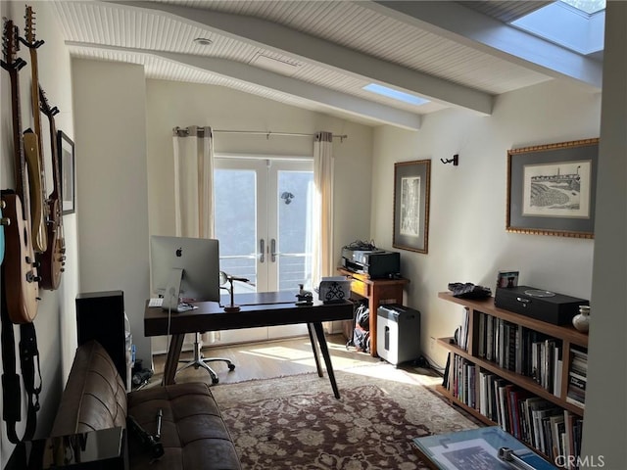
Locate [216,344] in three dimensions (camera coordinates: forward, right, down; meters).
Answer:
(4.63, -1.01, 1.13)

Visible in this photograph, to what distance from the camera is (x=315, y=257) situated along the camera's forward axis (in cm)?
482

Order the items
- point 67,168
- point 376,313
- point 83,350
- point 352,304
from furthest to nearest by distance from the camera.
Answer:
point 376,313, point 352,304, point 67,168, point 83,350

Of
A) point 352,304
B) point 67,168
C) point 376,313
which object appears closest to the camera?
point 67,168

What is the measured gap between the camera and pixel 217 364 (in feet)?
13.7

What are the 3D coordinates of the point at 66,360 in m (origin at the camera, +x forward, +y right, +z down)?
(2.54, -1.40, 0.71)

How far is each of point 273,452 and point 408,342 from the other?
1787 mm

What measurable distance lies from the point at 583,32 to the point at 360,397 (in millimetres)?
2786

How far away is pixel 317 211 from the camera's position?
4801 mm

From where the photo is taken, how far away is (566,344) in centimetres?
244

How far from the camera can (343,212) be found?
5.04 m

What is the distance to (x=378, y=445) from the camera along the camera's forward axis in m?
2.79

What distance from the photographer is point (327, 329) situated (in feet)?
16.8

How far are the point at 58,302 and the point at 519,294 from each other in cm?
264

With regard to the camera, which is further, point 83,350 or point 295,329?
point 295,329

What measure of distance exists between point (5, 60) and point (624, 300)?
1.80 metres

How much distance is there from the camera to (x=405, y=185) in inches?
176

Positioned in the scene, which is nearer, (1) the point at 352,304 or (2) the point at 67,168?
(2) the point at 67,168

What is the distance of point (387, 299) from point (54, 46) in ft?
10.9

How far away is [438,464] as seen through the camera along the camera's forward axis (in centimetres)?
225

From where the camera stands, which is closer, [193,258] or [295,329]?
[193,258]

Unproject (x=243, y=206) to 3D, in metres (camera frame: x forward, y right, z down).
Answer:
(4.64, -0.73, -0.30)

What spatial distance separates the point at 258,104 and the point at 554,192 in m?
2.95
